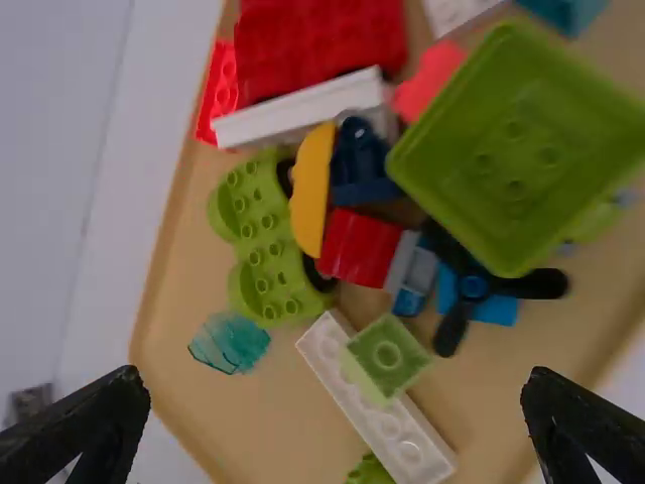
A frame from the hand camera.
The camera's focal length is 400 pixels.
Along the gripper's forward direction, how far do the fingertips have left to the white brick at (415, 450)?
5.7 centimetres.
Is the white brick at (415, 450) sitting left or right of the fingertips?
Right.
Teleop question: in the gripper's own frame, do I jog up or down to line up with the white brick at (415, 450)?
Down.
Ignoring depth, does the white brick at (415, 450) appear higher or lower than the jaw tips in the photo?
Lower.
